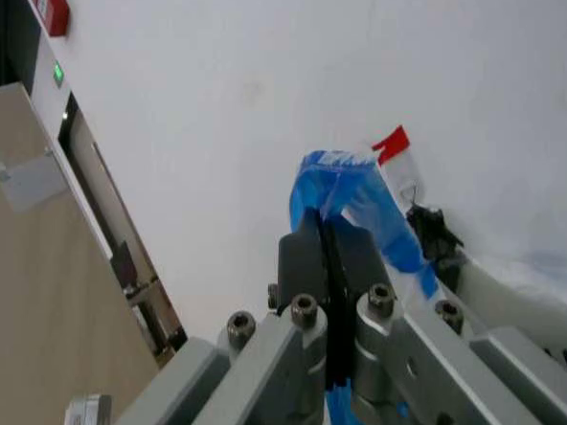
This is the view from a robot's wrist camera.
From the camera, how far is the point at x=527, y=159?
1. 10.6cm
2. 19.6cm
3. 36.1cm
3

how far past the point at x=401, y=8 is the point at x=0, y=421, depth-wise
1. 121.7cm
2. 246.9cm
1

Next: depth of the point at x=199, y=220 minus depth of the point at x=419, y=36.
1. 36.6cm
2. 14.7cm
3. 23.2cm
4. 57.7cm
1

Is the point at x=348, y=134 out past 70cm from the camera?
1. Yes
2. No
2

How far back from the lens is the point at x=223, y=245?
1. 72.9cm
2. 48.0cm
1

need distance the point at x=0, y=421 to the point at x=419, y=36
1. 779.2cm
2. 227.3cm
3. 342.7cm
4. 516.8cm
2

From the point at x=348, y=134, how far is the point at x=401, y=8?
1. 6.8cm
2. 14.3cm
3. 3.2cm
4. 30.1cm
2

